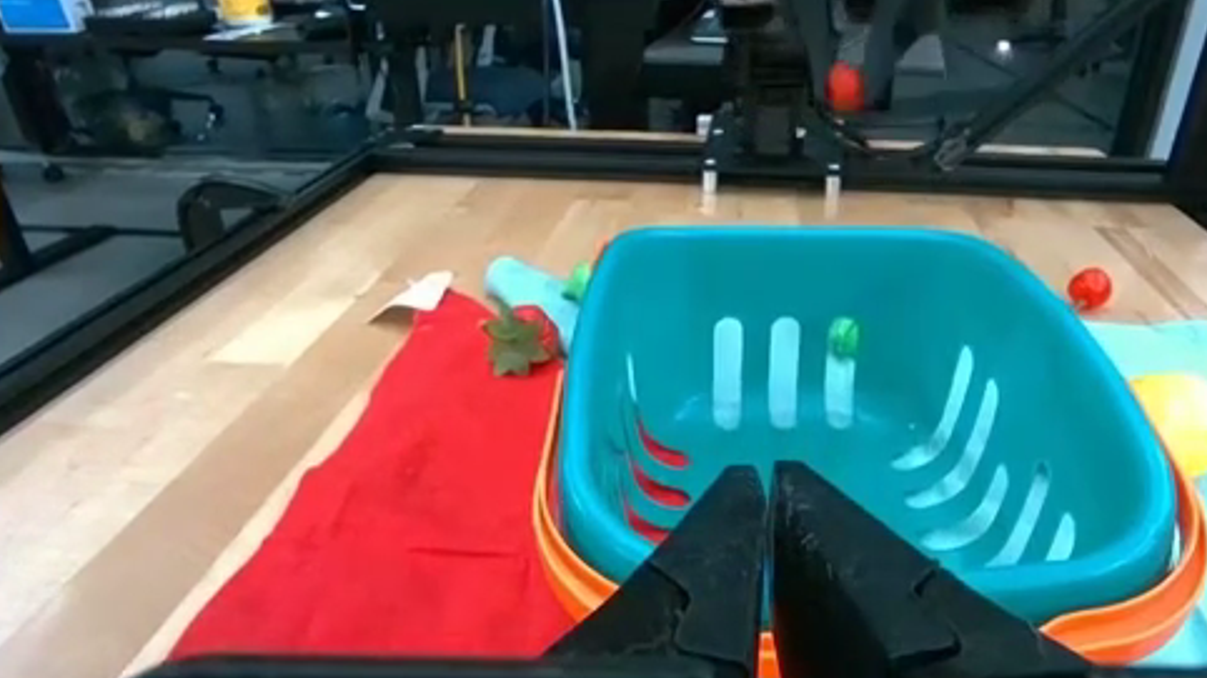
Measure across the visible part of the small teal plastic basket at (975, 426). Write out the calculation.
Actual span ≈ 15.7 cm
Opposite edges: (568, 386), (1159, 443)
Span in pixels = √((1159 - 568)² + (443 - 386)²) = 594 px
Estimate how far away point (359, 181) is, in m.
0.696
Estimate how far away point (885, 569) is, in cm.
7.2
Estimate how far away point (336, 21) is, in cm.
183.7
